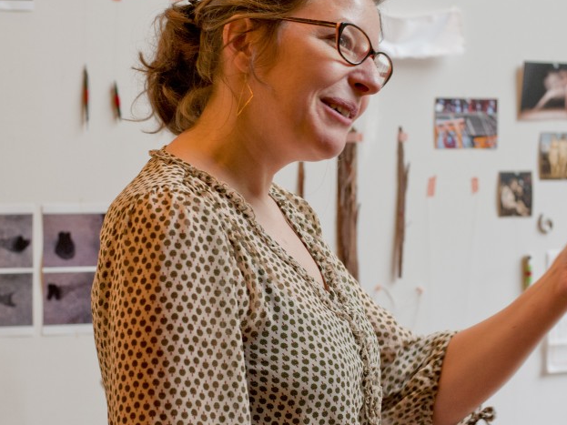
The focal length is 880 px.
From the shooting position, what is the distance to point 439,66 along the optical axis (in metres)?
2.20

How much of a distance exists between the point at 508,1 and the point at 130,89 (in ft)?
3.21

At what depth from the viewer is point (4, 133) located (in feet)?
6.51

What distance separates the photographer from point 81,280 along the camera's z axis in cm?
204

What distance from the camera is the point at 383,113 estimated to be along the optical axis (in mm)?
2176

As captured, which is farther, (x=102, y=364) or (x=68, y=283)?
(x=68, y=283)

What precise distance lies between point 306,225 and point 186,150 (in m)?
0.24

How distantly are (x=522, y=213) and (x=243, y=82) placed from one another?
1.38 meters

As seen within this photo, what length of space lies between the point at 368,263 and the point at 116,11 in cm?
85

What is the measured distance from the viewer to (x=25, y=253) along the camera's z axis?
6.59 ft

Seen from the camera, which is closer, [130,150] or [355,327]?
[355,327]

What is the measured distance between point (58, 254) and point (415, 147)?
0.89m

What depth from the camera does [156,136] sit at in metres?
2.04

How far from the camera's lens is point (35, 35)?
1987 millimetres

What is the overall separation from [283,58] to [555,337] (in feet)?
4.99

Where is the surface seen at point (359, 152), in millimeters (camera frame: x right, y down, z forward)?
(188, -147, 2161)

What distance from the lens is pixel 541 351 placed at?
2286 mm

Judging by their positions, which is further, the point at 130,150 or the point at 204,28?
the point at 130,150

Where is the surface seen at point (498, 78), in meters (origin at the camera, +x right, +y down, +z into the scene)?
(0.55, -0.34, 2.24)

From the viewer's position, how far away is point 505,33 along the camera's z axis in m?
2.24

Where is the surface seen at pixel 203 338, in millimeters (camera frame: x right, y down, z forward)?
(-79, 125, 880)
